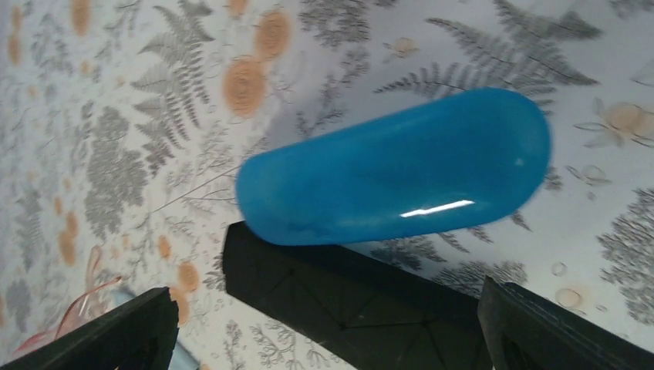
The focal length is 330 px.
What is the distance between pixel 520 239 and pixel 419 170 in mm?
64

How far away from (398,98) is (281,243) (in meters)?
0.103

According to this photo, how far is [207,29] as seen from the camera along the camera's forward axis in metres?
0.244

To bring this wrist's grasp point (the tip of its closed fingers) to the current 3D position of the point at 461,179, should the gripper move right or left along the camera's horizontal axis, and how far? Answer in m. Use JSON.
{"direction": "right", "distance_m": 0.052}

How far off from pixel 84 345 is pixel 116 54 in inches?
12.92

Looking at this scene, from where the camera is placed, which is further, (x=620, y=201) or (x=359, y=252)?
(x=359, y=252)

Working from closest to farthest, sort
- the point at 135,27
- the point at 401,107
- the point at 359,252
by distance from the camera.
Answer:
the point at 401,107 → the point at 359,252 → the point at 135,27

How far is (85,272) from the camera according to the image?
0.399 metres

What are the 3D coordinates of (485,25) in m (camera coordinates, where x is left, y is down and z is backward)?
(-0.073, -0.076, -0.152)

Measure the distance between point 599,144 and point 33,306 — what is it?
704 mm

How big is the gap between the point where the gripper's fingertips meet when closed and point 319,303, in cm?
8.8

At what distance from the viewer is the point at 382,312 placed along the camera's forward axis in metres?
0.162

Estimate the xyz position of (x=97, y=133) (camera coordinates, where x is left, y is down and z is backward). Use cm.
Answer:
(24.2, -5.7, -34.4)

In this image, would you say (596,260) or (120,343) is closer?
(120,343)

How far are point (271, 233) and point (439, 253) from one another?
93mm

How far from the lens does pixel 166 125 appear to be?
0.282 metres

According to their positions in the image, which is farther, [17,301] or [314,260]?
[17,301]

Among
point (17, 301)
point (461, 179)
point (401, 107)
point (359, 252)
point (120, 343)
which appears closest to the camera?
point (120, 343)

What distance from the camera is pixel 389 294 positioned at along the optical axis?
6.37 inches

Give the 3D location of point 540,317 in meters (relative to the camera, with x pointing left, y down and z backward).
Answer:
(-0.047, 0.029, -0.073)

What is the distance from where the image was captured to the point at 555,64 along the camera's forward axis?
0.141 m

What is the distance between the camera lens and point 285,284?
0.189m

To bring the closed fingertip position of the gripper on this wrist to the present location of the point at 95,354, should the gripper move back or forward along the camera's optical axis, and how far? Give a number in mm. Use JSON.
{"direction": "back", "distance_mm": 30}

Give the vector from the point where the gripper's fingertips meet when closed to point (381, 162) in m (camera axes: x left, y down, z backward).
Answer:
(-0.021, -0.045, -0.050)

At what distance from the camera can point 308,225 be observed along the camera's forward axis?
17.5cm

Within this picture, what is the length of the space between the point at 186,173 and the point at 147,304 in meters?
0.212

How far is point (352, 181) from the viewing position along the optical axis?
154 mm
